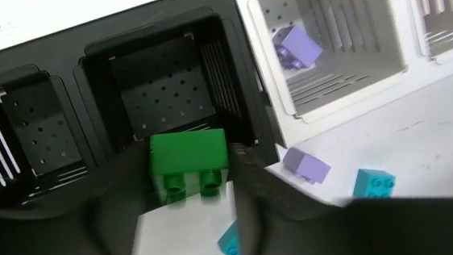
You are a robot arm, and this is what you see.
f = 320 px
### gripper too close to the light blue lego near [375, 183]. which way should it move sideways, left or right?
left

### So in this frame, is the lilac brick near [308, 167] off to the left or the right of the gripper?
right

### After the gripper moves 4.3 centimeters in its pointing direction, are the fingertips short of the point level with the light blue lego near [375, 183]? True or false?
true

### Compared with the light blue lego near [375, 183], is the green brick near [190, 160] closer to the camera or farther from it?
closer

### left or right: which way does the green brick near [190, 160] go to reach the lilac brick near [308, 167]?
right

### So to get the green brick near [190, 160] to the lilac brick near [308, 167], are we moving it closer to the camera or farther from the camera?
farther

